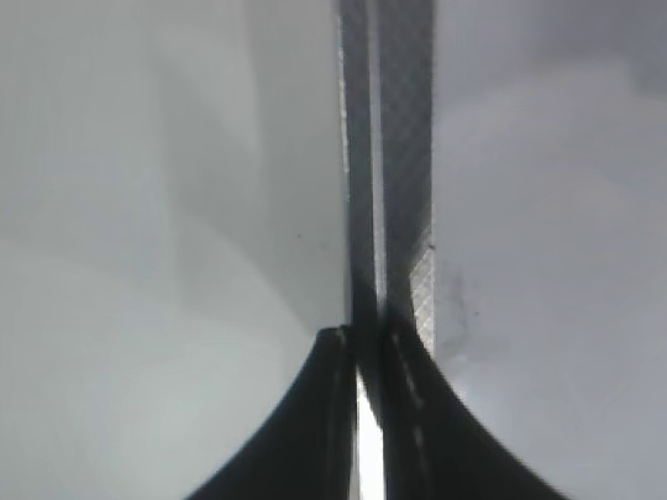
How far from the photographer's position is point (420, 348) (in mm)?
107

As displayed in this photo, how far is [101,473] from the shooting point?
0.16 meters

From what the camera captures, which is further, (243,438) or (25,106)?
(243,438)

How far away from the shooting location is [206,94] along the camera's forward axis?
4.74 inches

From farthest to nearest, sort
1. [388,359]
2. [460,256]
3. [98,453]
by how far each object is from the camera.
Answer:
1. [98,453]
2. [460,256]
3. [388,359]

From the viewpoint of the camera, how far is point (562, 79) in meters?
0.11

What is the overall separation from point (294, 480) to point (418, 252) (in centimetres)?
6.3

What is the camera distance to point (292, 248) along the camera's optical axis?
13.3cm

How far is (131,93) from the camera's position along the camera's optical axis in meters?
0.12

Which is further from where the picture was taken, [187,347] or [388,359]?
[187,347]

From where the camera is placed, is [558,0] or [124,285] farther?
[124,285]

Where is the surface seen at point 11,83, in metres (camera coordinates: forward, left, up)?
(0.121, 0.063, 0.033)

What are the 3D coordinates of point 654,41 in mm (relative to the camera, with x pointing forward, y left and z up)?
(109, -59, 39)

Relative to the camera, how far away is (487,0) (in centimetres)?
10.4

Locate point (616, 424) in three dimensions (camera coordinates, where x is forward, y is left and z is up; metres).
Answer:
(0.144, -0.066, -0.041)

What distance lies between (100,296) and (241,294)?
3.1cm

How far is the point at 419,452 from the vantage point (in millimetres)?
77

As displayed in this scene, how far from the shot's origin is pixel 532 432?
144 mm

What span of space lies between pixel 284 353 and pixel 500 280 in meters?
0.05

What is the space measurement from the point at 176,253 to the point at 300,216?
0.03 meters

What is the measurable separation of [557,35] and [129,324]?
0.11 metres

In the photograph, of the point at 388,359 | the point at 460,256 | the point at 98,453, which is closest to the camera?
the point at 388,359

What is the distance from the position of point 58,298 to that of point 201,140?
4.9cm
